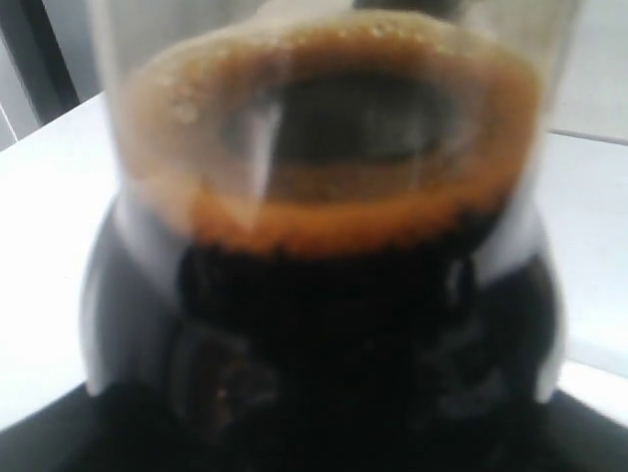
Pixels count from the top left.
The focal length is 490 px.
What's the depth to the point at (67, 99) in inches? 41.3
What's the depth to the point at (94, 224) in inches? 17.2
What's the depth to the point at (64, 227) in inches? 17.1
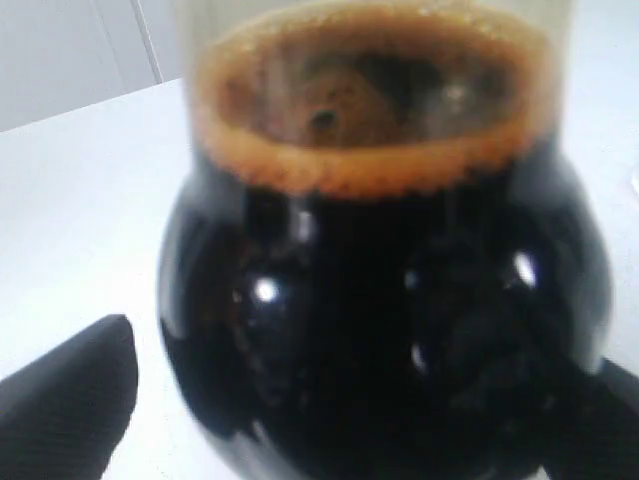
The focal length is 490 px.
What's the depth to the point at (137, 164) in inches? 15.9
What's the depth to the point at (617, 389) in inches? 3.3
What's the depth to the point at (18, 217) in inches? 14.2
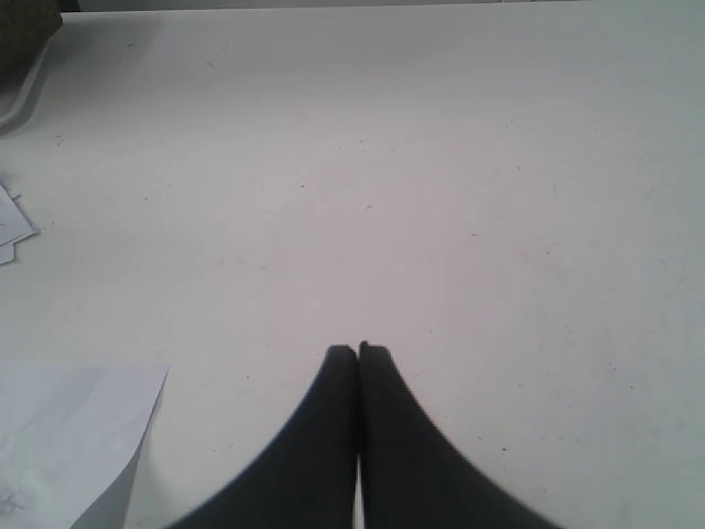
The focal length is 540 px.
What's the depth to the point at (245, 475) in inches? 2.8
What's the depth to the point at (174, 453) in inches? 9.9
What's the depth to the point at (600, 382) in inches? 10.7
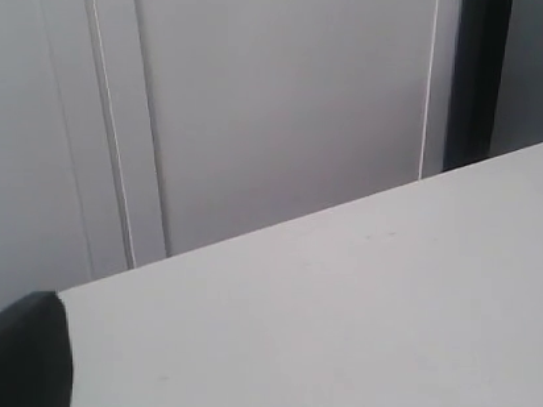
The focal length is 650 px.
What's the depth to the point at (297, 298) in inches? 22.4
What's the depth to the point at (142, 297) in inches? 22.6
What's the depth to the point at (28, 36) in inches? 27.4
